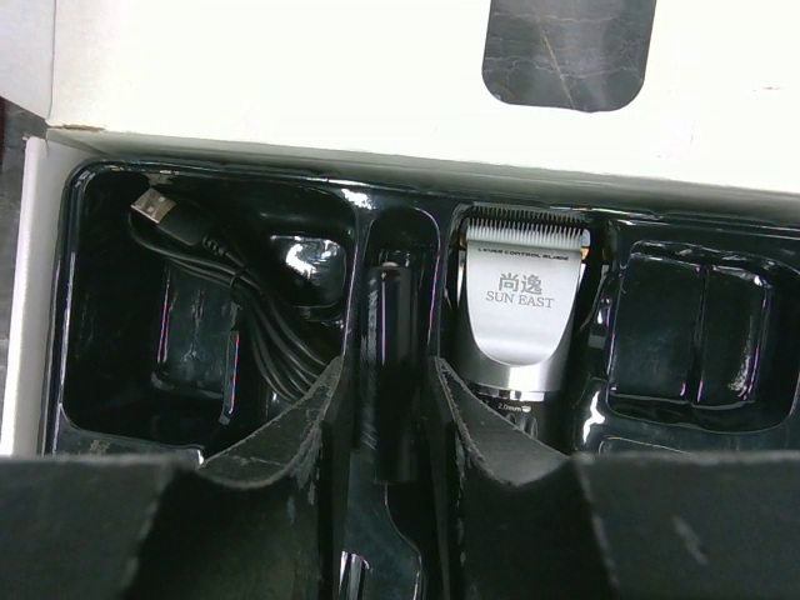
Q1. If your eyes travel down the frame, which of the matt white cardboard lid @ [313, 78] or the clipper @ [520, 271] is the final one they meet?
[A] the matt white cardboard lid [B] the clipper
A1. [B]

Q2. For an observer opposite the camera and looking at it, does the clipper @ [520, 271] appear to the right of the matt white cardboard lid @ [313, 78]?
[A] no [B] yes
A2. [A]

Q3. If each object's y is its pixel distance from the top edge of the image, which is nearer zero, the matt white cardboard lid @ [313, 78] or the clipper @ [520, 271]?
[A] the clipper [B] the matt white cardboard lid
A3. [B]

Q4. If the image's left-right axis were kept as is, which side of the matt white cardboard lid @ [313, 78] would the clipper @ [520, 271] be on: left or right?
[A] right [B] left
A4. [A]

